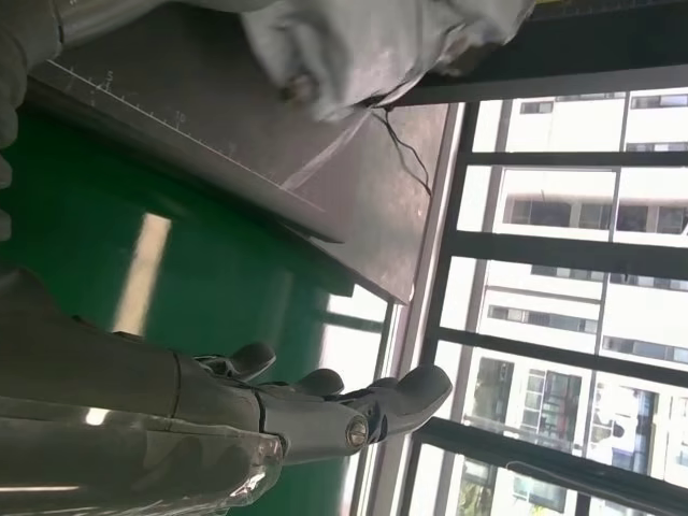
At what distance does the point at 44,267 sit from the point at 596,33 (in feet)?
1.343

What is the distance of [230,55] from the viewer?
0.299 metres

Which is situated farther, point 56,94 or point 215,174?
point 215,174

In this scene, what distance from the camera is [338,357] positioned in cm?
57.8

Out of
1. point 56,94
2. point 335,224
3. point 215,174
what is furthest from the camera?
point 335,224

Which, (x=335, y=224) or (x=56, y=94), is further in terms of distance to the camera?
(x=335, y=224)

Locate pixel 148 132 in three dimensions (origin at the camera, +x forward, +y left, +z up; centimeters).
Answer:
(25.4, 10.9, 7.0)

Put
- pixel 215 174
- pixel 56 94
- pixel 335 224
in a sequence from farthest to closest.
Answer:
pixel 335 224 > pixel 215 174 > pixel 56 94

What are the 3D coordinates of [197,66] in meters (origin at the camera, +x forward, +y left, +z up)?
(0.277, 0.089, 0.116)

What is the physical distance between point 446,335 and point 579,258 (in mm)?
721

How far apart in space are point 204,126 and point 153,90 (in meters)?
0.041

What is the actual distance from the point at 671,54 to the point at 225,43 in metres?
0.302

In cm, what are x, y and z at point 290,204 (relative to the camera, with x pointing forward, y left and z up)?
(37.6, 4.3, 4.3)

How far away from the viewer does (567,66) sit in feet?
1.168

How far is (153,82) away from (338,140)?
0.203 m

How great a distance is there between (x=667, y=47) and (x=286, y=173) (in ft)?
0.926

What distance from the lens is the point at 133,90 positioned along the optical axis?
0.243m

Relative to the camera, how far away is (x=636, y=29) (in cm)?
33.8

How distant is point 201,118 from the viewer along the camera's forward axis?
285 millimetres

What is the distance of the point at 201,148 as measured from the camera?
0.945ft

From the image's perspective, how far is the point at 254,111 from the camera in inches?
12.80

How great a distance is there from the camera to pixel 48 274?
26.1cm
